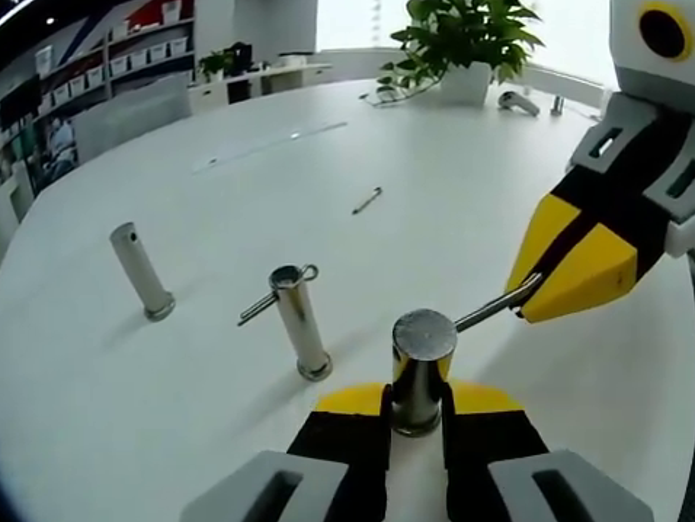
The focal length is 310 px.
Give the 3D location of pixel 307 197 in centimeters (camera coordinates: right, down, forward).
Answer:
(-4.1, -6.3, 30.3)

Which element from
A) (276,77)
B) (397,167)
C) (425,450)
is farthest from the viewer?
(276,77)

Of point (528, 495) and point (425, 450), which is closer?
point (528, 495)

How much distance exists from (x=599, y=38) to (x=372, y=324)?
2.551 m

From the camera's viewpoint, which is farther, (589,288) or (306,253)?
(306,253)

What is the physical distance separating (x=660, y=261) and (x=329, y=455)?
0.335 m

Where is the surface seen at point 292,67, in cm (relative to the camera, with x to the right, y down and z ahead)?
(-66.8, -197.8, 273.9)

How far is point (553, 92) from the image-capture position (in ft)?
5.394

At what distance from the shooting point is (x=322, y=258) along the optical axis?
0.225m

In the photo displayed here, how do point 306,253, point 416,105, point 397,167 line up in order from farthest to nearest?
1. point 416,105
2. point 397,167
3. point 306,253

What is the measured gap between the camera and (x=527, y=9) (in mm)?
476

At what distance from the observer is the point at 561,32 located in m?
1.376

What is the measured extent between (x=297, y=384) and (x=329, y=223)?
0.489ft

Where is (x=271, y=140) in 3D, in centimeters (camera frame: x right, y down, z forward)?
(-13.3, -19.5, 47.4)

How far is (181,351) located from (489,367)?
0.179 m

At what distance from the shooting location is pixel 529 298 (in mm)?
97

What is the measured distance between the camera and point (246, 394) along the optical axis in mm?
143

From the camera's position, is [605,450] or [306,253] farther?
[306,253]

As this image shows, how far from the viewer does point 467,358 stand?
150 millimetres

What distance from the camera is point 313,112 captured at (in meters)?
0.636

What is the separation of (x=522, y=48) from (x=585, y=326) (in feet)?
2.947

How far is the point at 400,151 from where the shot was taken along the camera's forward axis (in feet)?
1.300

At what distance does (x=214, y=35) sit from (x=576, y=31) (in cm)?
477.5
